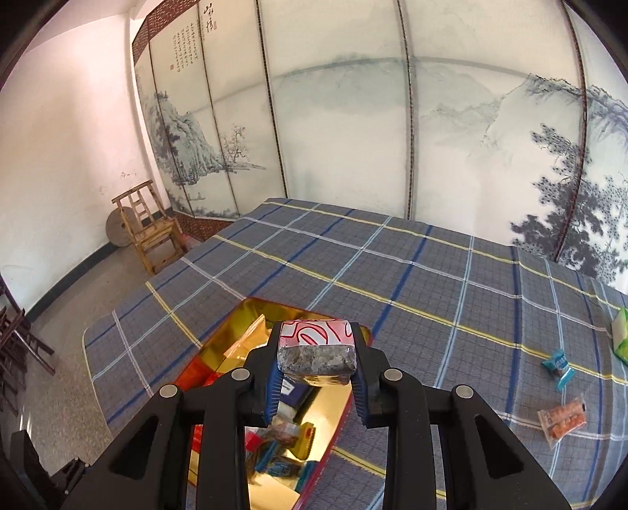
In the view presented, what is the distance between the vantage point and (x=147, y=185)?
1.655m

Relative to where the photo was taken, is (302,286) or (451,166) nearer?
(302,286)

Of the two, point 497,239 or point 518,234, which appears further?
point 497,239

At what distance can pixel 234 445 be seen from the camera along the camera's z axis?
0.151 feet

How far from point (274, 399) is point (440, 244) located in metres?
0.489

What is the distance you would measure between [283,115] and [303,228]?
1.631 ft

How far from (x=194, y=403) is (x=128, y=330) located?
0.436 metres

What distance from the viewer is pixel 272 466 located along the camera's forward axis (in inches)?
6.58

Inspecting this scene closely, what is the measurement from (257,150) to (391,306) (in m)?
0.899

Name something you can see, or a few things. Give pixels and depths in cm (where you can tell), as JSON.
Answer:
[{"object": "red-and-white wrapped snack", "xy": [316, 349], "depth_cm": 9.2}, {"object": "orange packet", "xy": [563, 422]}, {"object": "green packet", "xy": [620, 334]}, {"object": "tin", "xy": [228, 343]}, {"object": "blue wrapped candy", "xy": [557, 367]}, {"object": "wooden chair", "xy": [151, 232], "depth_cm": 161.9}]

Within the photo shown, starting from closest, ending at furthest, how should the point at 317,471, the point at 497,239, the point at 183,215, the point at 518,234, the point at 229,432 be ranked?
the point at 229,432 → the point at 317,471 → the point at 518,234 → the point at 497,239 → the point at 183,215

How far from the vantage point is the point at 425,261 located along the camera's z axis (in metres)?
0.425

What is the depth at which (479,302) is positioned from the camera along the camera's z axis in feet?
1.062

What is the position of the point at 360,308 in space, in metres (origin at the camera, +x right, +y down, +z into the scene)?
(0.068, 0.065, 0.355)

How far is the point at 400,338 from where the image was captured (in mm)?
301

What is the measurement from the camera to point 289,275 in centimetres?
43.7

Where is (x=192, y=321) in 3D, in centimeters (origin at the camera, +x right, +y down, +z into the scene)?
(-20.9, 9.4, 36.4)

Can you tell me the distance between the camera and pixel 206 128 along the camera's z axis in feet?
3.579
